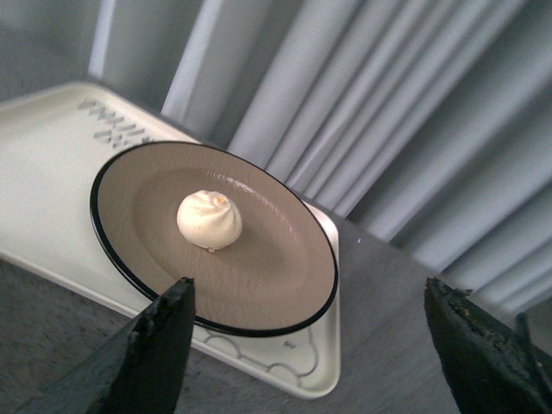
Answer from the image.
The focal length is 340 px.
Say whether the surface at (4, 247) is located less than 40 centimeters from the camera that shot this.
yes
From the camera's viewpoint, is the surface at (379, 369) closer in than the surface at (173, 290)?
no
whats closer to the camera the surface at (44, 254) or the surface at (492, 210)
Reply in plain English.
The surface at (44, 254) is closer to the camera.
